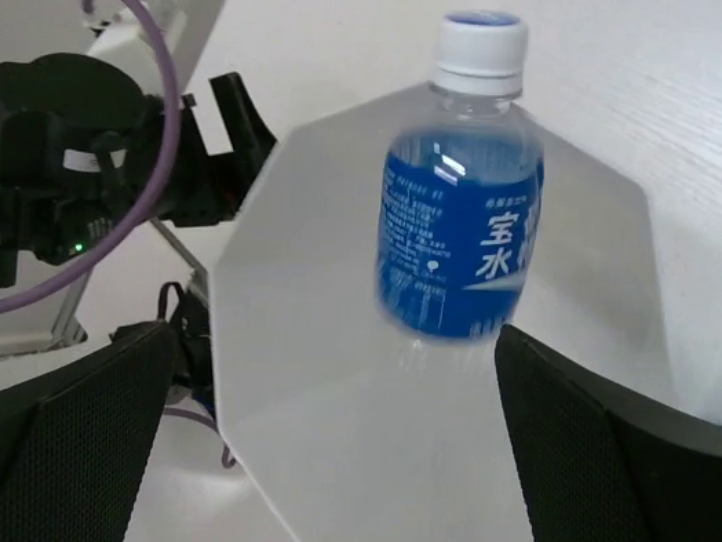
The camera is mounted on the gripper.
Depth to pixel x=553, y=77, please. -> 0.468 m.
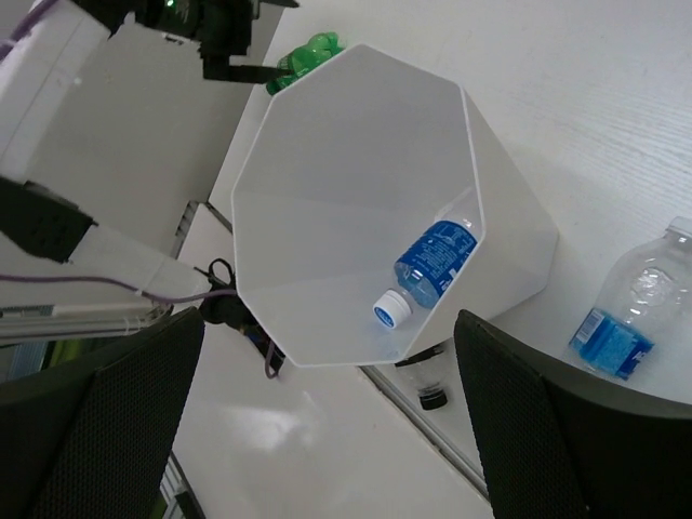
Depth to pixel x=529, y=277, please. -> 0.376 m.
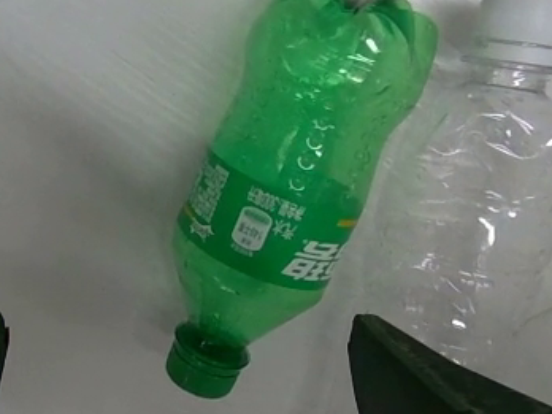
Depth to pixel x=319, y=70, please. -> 0.203 m.
